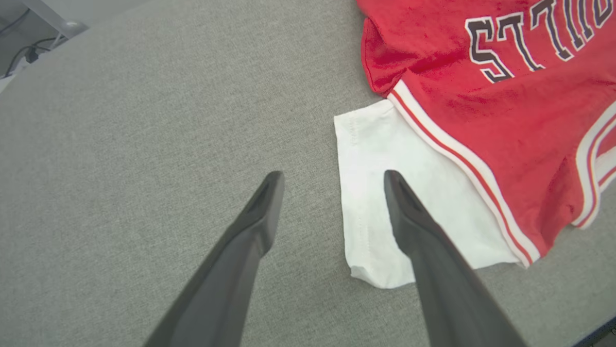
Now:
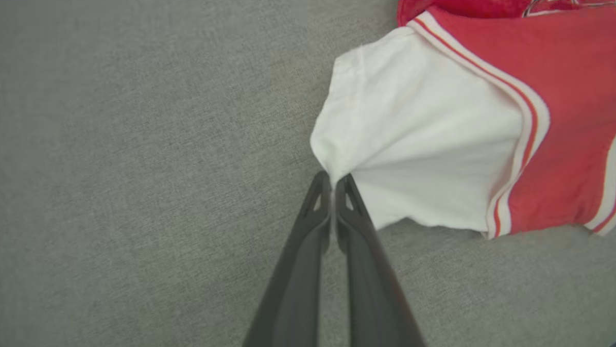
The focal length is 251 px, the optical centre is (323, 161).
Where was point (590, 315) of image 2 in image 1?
[538, 308]
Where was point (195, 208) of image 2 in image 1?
[195, 214]
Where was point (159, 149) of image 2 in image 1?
[170, 170]
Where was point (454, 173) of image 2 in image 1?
hidden
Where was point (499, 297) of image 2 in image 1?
hidden
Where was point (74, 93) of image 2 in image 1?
[109, 129]
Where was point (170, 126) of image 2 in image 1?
[178, 151]
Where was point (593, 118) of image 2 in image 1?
[520, 132]
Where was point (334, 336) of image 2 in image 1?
[301, 319]
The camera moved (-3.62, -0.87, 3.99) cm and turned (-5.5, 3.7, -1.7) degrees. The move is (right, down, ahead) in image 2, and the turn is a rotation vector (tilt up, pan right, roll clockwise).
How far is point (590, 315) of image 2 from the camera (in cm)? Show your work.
Same point in image 1: (538, 308)
Lens distortion: too large to triangulate
Depth by eye ≈ 15.6 cm
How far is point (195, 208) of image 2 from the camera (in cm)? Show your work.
Same point in image 1: (195, 214)
Lens distortion: small
Corrected for the turn = (195, 214) rotated by (5.5, -3.7, 1.7) degrees = (175, 187)
Disparity in y = 187 - 208 = -21 px
Pixels from centre = 187 - 161 = 26 px
Depth = (focal length * move down - pixels from centre * move ahead) / disparity = (251 * (-0.87) - 26 * 3.99) / (-21) = (-218.37 - 103.74) / (-21) = -322.11 / (-21) = 15.3 cm
